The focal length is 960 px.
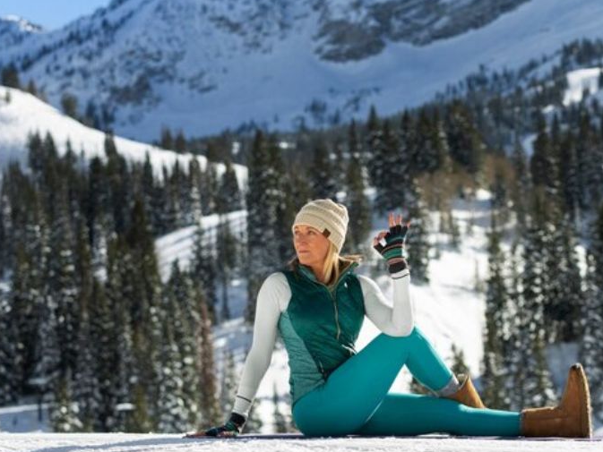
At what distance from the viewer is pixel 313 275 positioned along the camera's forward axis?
7171 millimetres

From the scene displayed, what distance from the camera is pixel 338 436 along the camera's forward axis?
701 cm

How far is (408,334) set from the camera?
6.66m

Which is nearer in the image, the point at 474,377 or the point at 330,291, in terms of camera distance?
the point at 330,291

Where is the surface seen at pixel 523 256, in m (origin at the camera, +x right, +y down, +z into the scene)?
(16.97, 2.33, 72.29)

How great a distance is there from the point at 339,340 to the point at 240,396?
91 cm

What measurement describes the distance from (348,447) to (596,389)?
5956cm

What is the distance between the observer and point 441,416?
6944mm

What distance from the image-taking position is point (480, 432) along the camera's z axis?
6.87m

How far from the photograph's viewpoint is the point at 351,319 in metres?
7.08

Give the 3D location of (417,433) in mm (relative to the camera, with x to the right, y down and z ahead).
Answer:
(858, 1536, 7033)

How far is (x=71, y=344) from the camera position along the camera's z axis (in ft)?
265

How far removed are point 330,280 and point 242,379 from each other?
1031 millimetres

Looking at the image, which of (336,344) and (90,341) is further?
(90,341)

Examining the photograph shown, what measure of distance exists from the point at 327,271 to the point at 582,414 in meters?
2.13

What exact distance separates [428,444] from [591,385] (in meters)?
58.8

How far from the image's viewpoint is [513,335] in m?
65.9

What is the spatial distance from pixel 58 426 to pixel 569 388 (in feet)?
188

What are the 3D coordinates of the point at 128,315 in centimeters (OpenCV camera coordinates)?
(-1344, 702, 7682)

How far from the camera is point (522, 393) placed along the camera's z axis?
58039mm

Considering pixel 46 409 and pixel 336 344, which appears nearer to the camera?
pixel 336 344

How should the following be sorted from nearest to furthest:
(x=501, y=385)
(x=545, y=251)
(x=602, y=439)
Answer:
1. (x=602, y=439)
2. (x=501, y=385)
3. (x=545, y=251)

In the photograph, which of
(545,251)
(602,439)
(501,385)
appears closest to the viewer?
(602,439)
